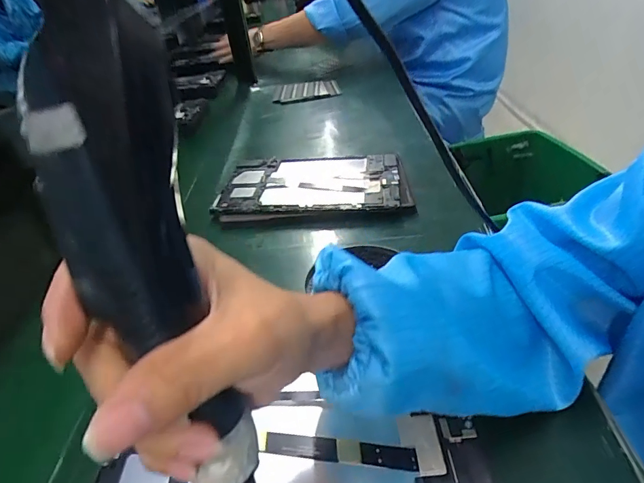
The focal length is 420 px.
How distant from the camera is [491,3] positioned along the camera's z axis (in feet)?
3.325

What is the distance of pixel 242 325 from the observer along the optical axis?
0.490 feet

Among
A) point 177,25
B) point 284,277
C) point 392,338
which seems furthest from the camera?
point 177,25

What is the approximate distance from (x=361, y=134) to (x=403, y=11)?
40.7 centimetres

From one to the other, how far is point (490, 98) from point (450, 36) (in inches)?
9.69

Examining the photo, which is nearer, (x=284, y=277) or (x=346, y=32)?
(x=284, y=277)

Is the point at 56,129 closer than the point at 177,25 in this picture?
Yes

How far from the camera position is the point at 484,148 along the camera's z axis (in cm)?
91.2

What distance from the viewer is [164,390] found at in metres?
0.131

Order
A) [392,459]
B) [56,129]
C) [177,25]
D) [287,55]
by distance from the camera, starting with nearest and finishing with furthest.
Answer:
[56,129] < [392,459] < [287,55] < [177,25]

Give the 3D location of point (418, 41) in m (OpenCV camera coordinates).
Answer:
(0.238, -0.492, 1.028)

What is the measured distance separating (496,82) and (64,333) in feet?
4.018

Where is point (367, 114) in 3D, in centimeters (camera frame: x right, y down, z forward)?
(8.4, -23.5, 77.4)

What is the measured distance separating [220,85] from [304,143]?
0.405 metres

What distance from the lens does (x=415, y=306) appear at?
0.210 meters

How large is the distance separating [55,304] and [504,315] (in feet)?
0.822

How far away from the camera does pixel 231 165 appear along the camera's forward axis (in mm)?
642

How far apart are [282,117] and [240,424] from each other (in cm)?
69.8

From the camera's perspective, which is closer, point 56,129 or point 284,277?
point 56,129

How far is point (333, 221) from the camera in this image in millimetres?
515

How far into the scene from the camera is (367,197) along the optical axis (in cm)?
52.2

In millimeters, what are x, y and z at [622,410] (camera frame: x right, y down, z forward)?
(233, 131, 324)

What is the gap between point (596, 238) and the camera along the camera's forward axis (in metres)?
0.265
